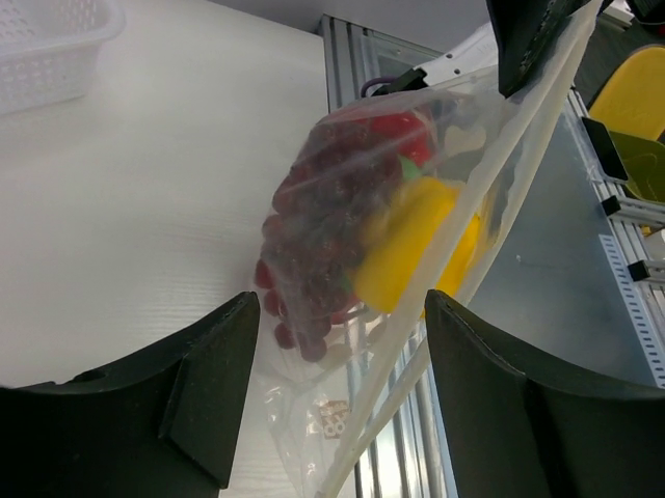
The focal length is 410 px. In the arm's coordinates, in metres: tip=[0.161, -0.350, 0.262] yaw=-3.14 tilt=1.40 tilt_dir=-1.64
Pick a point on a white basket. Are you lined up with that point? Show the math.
White basket: pixel (47, 73)
Going straight down, the gripper lands at: (241, 402)
Gap right in the picture ~ -0.213 m
Gap up in the picture ~ 0.251 m
Picture right, in the arm's axes = (cos(yaw), sin(yaw)) = (cos(-3.14), sin(-3.14)) = (-1.000, -0.002)
Picture up, in the arm's axes = (-sin(yaw), cos(yaw)) = (0.002, -1.000)
Move = gap right * picture right + gap up * picture up = -0.213 * (-1.000, -0.002) + 0.251 * (0.002, -1.000) = (0.214, -0.251) m
Goal = tip + move = (0.161, -0.350) + (0.214, -0.251) = (0.375, -0.601) m
Length of the move = sqrt(0.214**2 + (-0.251)**2) = 0.330 m
Lined up (within 0.02 m)? 0.330 >= 0.02, so no
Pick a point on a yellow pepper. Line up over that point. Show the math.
Yellow pepper: pixel (398, 232)
Going straight down, the gripper lands at: (241, 402)
Gap right in the picture ~ 0.048 m
Gap up in the picture ~ 0.062 m
Picture right, in the arm's axes = (cos(yaw), sin(yaw)) = (cos(-3.14), sin(-3.14)) = (-1.000, -0.002)
Picture up, in the arm's axes = (-sin(yaw), cos(yaw)) = (0.002, -1.000)
Move = gap right * picture right + gap up * picture up = 0.048 * (-1.000, -0.002) + 0.062 * (0.002, -1.000) = (-0.048, -0.062) m
Goal = tip + move = (0.161, -0.350) + (-0.048, -0.062) = (0.113, -0.412) m
Length of the move = sqrt((-0.048)**2 + (-0.062)**2) = 0.078 m
Already lined up (within 0.02 m)? 0.078 >= 0.02, so no
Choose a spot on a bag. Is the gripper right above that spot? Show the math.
Bag: pixel (400, 196)
Going straight down, the gripper lands at: (241, 402)
Gap right in the picture ~ 0.046 m
Gap up in the picture ~ 0.081 m
Picture right, in the arm's axes = (cos(yaw), sin(yaw)) = (cos(-3.14), sin(-3.14)) = (-1.000, -0.002)
Picture up, in the arm's axes = (-sin(yaw), cos(yaw)) = (0.002, -1.000)
Move = gap right * picture right + gap up * picture up = 0.046 * (-1.000, -0.002) + 0.081 * (0.002, -1.000) = (-0.046, -0.081) m
Goal = tip + move = (0.161, -0.350) + (-0.046, -0.081) = (0.115, -0.431) m
Length of the move = sqrt((-0.046)**2 + (-0.081)**2) = 0.093 m
Lined up (within 0.02 m)? 0.093 >= 0.02, so no
